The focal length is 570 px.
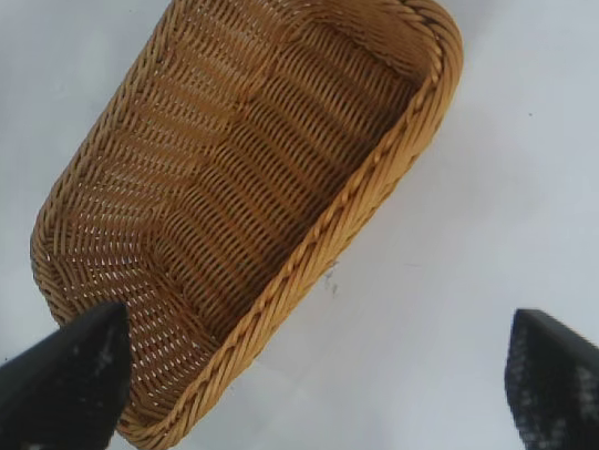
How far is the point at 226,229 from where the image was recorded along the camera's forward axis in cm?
39.4

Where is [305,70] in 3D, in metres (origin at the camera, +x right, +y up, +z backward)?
(0.003, 0.102, -0.366)

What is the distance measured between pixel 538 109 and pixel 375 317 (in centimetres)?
14.9

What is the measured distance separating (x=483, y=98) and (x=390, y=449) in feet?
0.680

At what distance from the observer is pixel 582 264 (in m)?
0.286

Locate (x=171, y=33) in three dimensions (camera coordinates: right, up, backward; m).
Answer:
(-0.077, 0.113, -0.333)

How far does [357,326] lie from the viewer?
0.342 metres

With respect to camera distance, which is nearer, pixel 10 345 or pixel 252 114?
pixel 252 114

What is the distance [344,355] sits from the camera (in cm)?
34.5

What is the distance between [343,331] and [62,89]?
0.339 meters

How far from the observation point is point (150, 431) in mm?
300

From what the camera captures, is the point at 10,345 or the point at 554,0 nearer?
the point at 554,0

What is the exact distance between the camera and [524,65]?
306 mm

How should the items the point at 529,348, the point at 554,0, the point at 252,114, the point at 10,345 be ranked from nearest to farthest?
the point at 529,348 → the point at 554,0 → the point at 252,114 → the point at 10,345

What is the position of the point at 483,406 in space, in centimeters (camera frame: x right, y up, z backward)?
(9.8, -9.6, -30.6)

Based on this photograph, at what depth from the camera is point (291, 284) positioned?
10.78 inches

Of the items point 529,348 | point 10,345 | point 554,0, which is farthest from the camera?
point 10,345

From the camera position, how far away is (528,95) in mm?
304

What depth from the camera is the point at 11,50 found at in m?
0.544

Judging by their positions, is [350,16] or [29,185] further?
[29,185]

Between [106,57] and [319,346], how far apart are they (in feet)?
0.997

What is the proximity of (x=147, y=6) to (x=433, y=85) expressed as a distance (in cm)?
29.4

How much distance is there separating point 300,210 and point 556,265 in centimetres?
15.4
